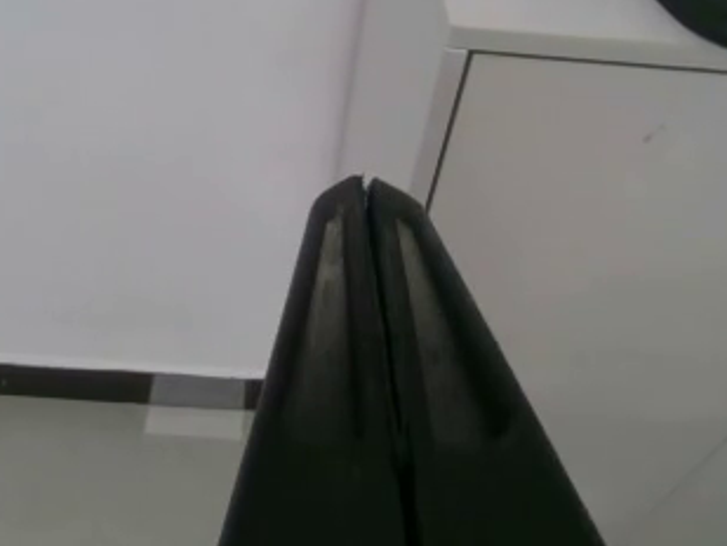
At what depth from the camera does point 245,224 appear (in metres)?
0.633

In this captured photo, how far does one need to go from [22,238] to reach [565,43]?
0.534 metres

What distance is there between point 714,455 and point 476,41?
33.0 cm

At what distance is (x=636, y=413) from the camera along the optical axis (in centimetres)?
41.1

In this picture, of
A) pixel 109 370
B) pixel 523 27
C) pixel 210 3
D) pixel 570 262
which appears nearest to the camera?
pixel 523 27

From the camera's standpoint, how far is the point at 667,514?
52.5 cm

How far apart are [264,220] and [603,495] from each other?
1.060ft

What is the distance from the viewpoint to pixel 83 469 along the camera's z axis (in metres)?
0.779

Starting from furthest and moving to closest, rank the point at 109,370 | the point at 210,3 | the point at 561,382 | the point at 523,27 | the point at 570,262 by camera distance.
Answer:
the point at 109,370 → the point at 210,3 → the point at 561,382 → the point at 570,262 → the point at 523,27

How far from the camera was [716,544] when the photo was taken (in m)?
0.580

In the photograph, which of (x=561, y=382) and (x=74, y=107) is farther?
(x=74, y=107)

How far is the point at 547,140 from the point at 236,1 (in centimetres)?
29.1

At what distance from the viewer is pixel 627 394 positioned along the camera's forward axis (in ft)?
1.295

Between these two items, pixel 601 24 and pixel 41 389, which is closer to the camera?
pixel 601 24

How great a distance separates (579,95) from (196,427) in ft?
2.199

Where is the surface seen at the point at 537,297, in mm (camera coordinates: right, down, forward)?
(71, 10, 327)

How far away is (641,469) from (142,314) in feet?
1.503

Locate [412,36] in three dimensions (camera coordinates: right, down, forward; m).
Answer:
(0.018, -0.090, 0.291)

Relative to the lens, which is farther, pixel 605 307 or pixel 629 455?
pixel 629 455

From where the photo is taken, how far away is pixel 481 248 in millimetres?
298

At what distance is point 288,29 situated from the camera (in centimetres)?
49.5

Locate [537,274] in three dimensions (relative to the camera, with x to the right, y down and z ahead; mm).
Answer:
(69, 0, 314)

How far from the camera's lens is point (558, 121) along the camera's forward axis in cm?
25.4
